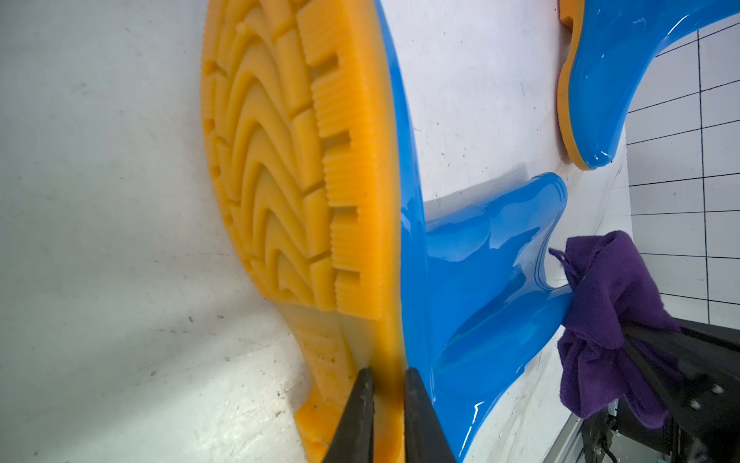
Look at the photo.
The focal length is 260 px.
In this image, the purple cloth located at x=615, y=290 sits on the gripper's right.
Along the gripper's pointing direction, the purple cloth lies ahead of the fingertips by 100 mm.
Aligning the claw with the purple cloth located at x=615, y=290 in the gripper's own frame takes 186 mm to the right and 42 mm down.
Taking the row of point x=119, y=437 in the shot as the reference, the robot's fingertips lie above it.
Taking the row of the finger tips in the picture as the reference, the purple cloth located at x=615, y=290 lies above it.
